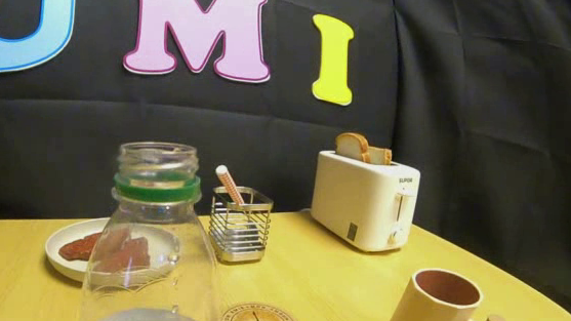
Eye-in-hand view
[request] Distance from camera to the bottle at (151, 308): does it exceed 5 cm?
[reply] yes
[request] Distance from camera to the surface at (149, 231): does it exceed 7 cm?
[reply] yes
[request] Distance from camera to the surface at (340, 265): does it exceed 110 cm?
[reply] no
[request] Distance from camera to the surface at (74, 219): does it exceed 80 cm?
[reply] no
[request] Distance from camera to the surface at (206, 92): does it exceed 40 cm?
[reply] yes
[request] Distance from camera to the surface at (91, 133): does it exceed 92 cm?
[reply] no
